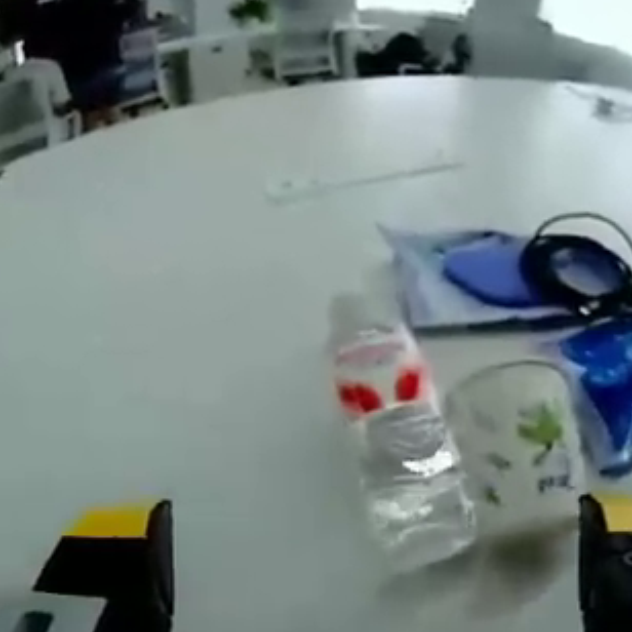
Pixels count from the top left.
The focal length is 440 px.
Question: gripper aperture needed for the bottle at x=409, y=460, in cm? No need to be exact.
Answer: My estimate is 4 cm.

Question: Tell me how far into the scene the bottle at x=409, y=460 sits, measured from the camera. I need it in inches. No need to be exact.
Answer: That's 7 in.

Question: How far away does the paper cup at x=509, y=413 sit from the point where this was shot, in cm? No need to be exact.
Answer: The paper cup at x=509, y=413 sits about 19 cm away.

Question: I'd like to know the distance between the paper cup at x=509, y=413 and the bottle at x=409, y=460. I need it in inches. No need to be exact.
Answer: approx 2 in

